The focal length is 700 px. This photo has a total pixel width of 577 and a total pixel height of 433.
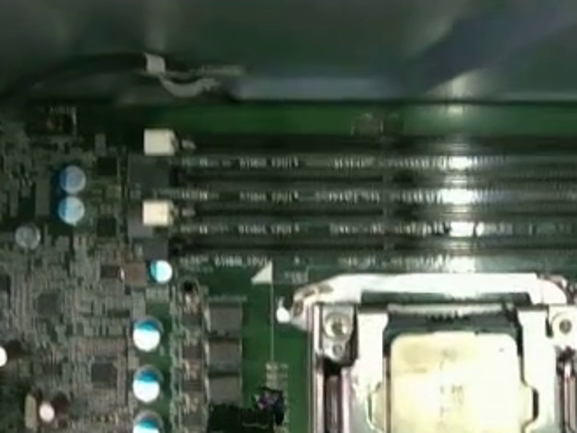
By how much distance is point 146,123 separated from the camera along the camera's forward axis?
213 mm

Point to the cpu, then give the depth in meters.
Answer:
(449, 395), 0.220 meters

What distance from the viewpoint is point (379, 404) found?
0.22 meters

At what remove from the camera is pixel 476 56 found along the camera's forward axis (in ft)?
0.55

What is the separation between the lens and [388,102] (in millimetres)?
214

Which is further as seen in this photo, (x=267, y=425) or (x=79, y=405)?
(x=79, y=405)

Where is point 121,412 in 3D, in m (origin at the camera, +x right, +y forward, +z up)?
(-0.052, 0.214, -0.061)

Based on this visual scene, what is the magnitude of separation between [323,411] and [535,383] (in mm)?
65

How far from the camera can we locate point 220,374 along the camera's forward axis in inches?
8.39

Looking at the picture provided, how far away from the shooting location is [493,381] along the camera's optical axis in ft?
0.73

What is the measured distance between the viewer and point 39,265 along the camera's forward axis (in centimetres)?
21.0

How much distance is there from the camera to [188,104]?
0.21 meters

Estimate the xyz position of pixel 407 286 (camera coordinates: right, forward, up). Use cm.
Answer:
(3.6, 22.4, -2.1)

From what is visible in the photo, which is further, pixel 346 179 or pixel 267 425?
pixel 346 179

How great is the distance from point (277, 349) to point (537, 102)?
0.365 feet

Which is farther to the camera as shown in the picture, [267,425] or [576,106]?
[576,106]

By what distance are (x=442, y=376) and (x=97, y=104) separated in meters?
0.13

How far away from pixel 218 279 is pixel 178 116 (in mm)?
52
